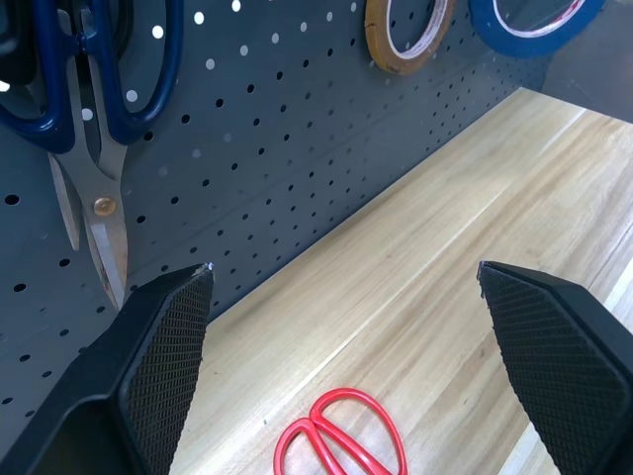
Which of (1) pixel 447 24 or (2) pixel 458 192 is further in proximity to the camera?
(2) pixel 458 192

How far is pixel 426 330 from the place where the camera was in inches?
12.95

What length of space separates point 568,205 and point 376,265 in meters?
0.227

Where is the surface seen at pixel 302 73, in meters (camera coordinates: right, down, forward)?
(-0.010, -0.114, 0.266)

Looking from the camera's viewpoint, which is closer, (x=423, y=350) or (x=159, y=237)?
(x=159, y=237)

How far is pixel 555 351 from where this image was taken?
7.3 cm

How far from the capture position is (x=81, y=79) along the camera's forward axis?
0.153 m

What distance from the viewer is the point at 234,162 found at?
26.7 cm

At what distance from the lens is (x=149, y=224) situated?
245 millimetres

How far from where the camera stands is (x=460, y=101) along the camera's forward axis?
0.461m

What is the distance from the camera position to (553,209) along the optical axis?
41.3 cm

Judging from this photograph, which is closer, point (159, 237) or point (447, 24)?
point (159, 237)

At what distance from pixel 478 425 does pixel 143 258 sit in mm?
262

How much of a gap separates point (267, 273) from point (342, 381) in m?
0.122

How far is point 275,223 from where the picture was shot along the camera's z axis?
339 mm

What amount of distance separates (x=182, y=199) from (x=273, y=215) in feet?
0.306

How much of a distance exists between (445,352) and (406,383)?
4.2cm

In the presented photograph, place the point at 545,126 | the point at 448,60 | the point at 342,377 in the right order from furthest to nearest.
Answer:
the point at 545,126, the point at 448,60, the point at 342,377

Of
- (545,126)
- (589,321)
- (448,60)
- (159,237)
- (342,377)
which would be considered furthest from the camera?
(545,126)

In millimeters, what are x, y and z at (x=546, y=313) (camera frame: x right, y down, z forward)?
(45, 15, 76)

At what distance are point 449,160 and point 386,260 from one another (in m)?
0.176

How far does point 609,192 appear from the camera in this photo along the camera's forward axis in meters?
0.425

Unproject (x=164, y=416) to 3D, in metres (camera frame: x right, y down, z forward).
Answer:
(-0.028, 0.032, 0.070)
